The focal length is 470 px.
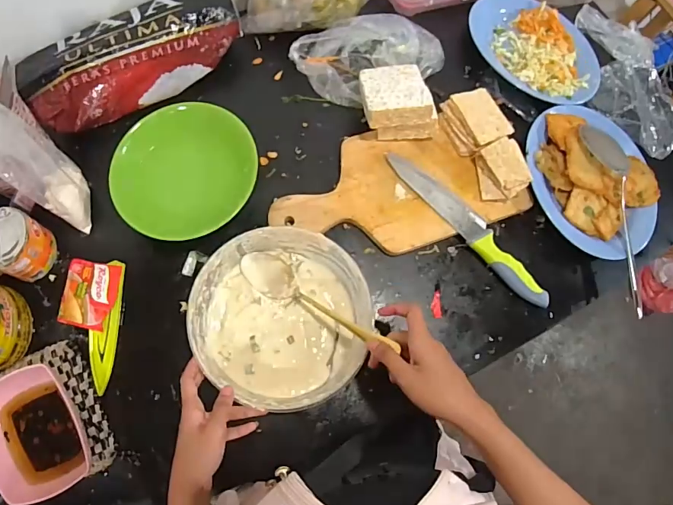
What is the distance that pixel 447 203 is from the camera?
54.7 cm

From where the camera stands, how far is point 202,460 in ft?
1.222

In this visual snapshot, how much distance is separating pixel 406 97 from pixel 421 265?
19.6 centimetres

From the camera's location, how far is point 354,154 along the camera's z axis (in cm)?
56.4

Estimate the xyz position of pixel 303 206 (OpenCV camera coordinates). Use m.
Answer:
(-0.038, -0.054, 0.543)

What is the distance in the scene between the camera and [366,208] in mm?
542

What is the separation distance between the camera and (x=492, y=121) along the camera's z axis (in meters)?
0.550

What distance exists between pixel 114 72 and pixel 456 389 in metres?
0.523

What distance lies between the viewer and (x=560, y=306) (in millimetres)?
555

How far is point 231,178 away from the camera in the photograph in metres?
0.513

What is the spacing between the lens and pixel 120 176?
50.1 centimetres

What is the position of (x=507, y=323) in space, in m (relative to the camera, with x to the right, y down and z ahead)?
(0.211, 0.082, 0.543)

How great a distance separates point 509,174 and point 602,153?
15.9 cm

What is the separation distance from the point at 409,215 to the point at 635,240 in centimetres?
33.3

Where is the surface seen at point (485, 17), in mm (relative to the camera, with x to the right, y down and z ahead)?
(239, -373, 646)

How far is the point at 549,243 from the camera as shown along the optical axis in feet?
1.863

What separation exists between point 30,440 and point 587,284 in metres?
0.727
